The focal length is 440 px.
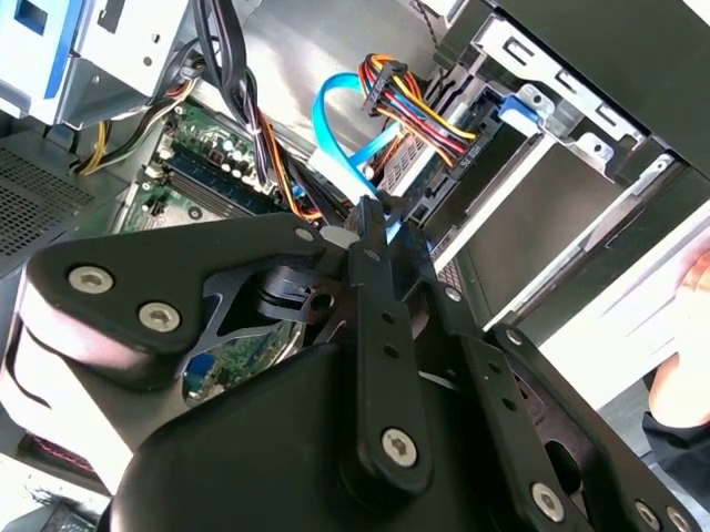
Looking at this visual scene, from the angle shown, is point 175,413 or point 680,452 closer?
point 175,413

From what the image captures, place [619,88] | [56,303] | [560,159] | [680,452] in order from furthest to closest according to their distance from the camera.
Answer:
[680,452]
[560,159]
[619,88]
[56,303]

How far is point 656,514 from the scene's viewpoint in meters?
0.08

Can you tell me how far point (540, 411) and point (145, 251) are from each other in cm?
9.4

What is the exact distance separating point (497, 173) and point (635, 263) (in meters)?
0.07

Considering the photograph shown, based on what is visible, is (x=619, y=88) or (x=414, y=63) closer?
(x=619, y=88)

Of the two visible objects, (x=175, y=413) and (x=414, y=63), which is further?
(x=414, y=63)

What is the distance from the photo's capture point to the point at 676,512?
8.3cm

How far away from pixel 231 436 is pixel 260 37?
0.32 metres

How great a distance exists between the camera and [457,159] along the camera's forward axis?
19.3cm

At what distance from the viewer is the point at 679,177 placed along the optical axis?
0.586ft

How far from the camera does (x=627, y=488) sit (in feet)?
0.27

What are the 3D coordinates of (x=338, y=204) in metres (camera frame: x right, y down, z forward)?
(-0.010, -0.041, 0.304)

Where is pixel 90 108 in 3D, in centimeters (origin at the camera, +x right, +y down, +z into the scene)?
(-12.9, -7.6, 21.3)

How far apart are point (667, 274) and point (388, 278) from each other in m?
0.39

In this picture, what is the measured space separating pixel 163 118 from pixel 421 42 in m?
0.20

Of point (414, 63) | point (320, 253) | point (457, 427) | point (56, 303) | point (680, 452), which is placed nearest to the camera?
point (56, 303)

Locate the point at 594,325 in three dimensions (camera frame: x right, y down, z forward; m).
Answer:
(0.235, 0.061, 0.426)

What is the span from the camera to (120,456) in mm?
62

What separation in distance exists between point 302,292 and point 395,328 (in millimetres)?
32

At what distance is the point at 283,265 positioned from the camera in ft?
0.34

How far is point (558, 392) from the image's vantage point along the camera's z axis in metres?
0.10

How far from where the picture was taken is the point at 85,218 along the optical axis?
1.051 feet
